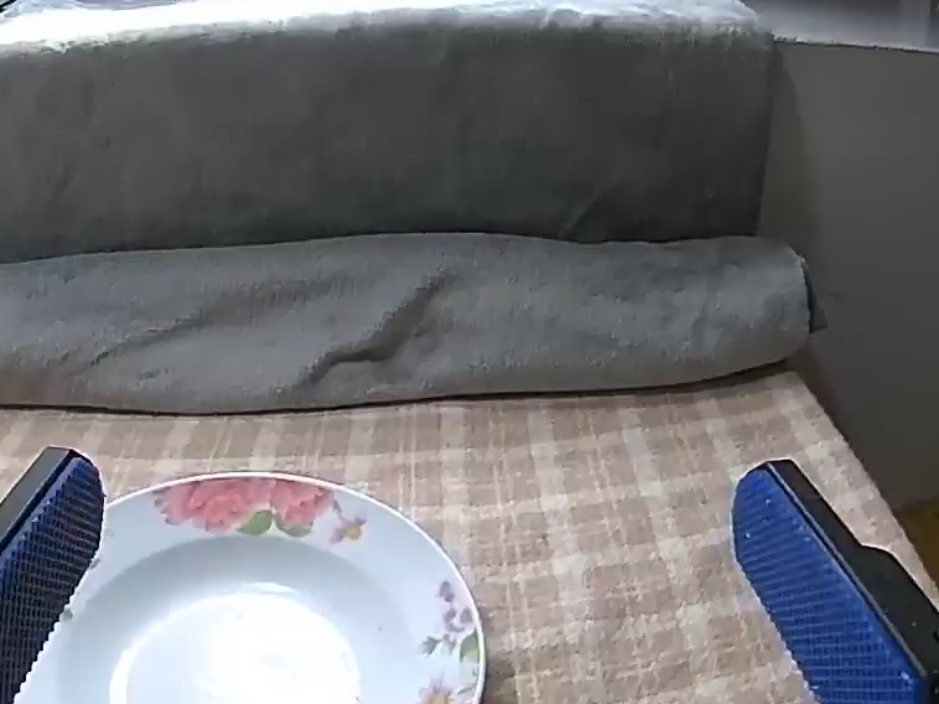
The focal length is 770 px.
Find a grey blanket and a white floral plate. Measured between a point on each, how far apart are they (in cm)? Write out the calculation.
Grey blanket: at (335, 319), depth ≈ 39.9 cm
White floral plate: at (259, 672), depth ≈ 24.7 cm
Difference in the image plane ≈ 12.0 cm
Depth difference = 39.9 - 24.7 = 15.2 cm
Distance = sqrt(difference in the image plane^2 + depth difference^2) = sqrt(12.0^2 + 15.2^2) = 19.4 cm
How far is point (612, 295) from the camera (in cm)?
39.9
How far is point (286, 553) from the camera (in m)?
0.290
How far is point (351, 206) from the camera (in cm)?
41.5
